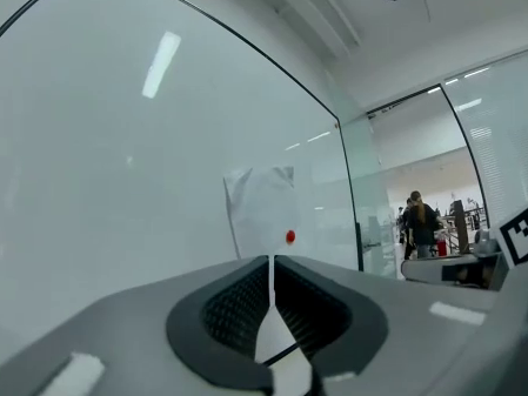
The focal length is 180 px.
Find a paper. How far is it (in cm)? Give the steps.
Location: (260, 208)
Edge pixels: (256, 167), (269, 255)
Span in pixels = √((269 - 256)² + (255 - 167)²) = 89 px
Physical span ≈ 19.8 cm
Distance = focal length × physical span / span in pixels = 180 × 19.8 / 89 = 40.0 cm
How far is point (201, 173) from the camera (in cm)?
29.8
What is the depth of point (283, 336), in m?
0.327
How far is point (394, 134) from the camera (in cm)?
264.1
